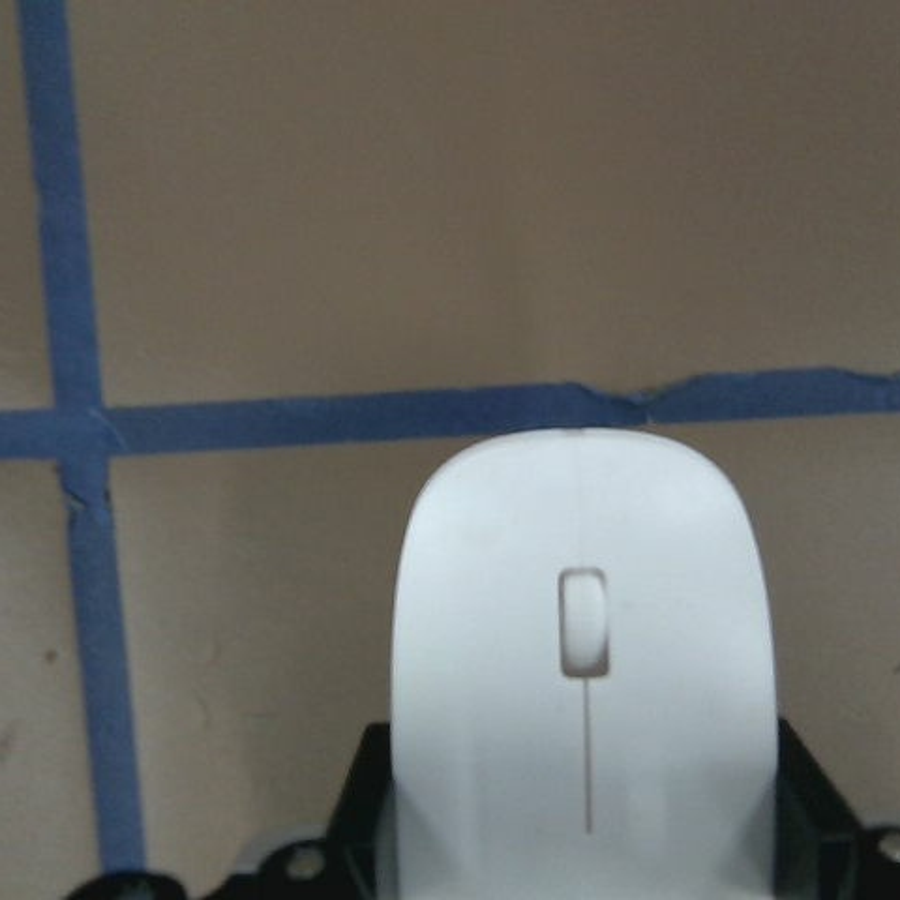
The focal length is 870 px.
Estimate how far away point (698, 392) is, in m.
0.18
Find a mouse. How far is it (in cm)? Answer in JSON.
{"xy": [582, 657], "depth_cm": 12.5}
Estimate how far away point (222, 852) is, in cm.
18.4
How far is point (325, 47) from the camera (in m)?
0.17
